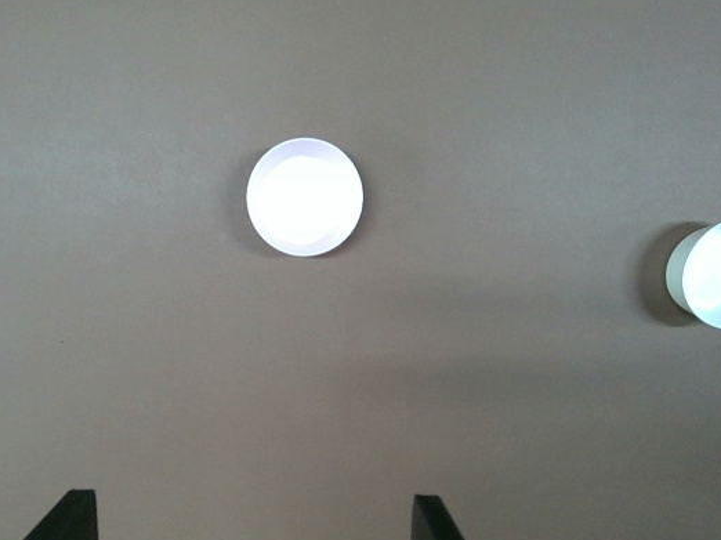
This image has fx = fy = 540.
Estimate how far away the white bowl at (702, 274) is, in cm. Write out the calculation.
Physical size: about 9.1 cm
Opposite edges: (695, 231), (695, 316)
Size in pixels = 316 - 231 = 85 px
Depth = focal length * physical size / size in pixels = 540 * 9.1 / 85 = 57.8 cm
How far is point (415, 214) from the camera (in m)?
0.597
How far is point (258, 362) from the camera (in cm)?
62.7
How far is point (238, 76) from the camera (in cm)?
57.4
